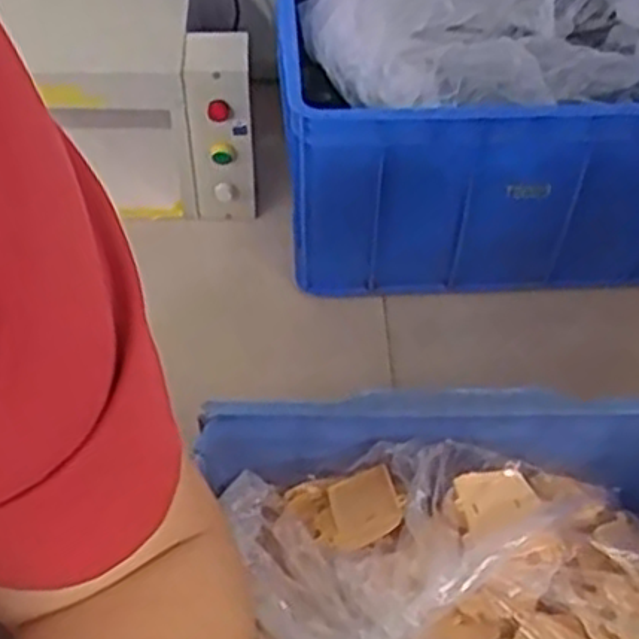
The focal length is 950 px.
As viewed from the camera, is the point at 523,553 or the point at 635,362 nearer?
the point at 523,553

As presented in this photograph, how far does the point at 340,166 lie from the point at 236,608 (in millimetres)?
879

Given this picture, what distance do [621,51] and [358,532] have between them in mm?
792

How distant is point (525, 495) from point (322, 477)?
0.525ft

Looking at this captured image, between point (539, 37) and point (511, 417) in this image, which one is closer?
point (511, 417)

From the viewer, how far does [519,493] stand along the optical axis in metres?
0.707

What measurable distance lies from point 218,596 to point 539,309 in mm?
1248

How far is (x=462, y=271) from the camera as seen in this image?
1334 mm

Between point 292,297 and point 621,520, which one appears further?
point 292,297

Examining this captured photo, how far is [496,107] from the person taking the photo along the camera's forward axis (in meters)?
1.094

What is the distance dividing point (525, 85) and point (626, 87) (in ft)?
0.536

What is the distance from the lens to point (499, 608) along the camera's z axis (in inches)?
25.71

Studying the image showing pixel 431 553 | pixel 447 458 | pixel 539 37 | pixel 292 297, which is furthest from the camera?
pixel 292 297

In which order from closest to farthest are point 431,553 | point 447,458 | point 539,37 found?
point 431,553, point 447,458, point 539,37

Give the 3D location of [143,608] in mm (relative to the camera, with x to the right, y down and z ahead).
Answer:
(-55, 91, 300)

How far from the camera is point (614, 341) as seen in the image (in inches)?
59.11

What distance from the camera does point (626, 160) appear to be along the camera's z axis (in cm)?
116.3

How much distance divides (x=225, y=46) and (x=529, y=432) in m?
0.770

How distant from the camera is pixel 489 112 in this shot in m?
1.096

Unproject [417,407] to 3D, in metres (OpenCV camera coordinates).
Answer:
(0.076, 0.068, 0.734)

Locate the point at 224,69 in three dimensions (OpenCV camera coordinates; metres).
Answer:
(-0.126, -0.333, 1.278)

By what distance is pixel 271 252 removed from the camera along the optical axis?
1.444 metres

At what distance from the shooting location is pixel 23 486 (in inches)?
10.18
